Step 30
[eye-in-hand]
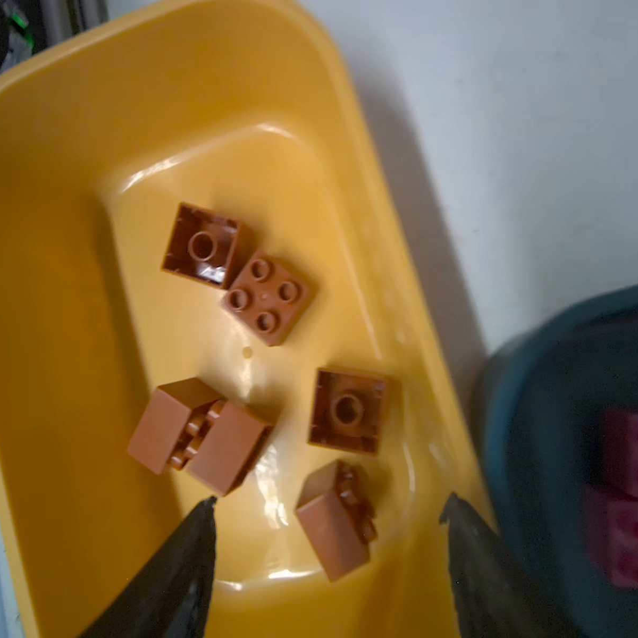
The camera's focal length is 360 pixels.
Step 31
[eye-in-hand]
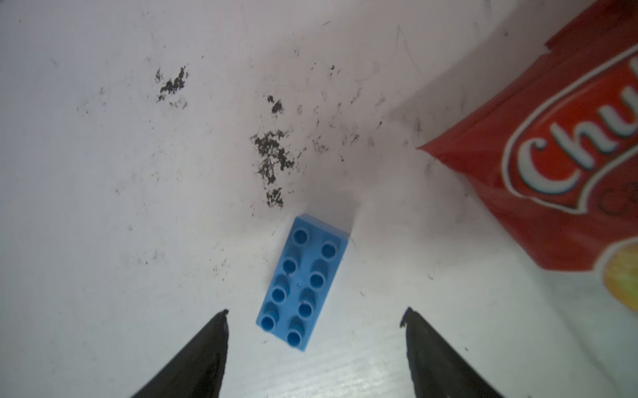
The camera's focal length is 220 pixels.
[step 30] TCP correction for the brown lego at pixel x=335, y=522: right by 0.2 cm, down by 5.0 cm
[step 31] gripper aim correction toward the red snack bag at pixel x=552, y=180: right by 8.2 cm, up by 5.7 cm
